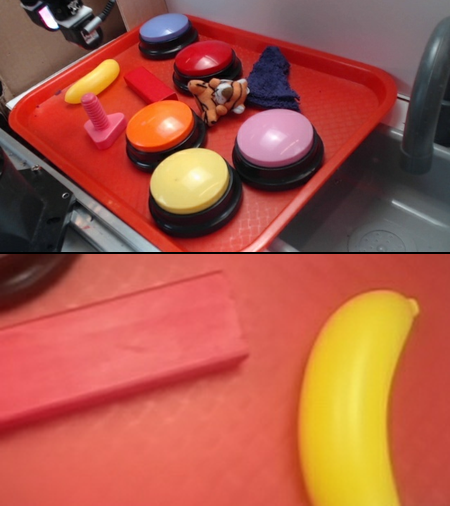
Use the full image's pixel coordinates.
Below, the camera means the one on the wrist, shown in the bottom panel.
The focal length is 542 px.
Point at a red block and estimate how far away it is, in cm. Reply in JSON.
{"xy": [97, 352], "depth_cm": 16.7}
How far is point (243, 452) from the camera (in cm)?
18.1
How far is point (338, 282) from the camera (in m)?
0.19
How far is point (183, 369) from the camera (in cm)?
16.9
